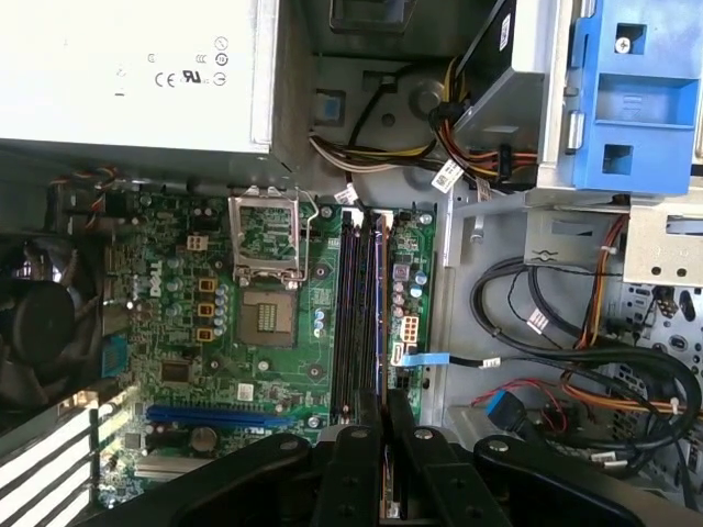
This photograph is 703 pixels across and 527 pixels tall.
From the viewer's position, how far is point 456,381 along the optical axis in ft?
1.102

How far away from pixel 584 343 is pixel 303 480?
258 mm

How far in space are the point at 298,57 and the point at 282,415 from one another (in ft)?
0.801

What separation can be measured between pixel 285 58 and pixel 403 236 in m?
0.159

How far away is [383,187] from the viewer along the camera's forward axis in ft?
1.053

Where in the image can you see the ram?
(385,495)

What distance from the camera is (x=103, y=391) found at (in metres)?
0.311

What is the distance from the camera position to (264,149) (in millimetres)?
172

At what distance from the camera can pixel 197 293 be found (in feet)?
1.044

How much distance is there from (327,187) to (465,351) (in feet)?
0.533

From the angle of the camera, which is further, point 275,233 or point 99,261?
point 275,233

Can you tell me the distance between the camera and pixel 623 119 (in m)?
0.162

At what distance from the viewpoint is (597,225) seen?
27.1 centimetres

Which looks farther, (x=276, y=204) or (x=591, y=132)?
(x=276, y=204)

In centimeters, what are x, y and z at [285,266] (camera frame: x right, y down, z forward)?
(-4.8, -0.1, 31.2)

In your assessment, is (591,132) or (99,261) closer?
(591,132)

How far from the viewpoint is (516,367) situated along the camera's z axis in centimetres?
32.8

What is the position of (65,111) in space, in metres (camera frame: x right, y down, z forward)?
(-0.114, -0.062, 0.171)
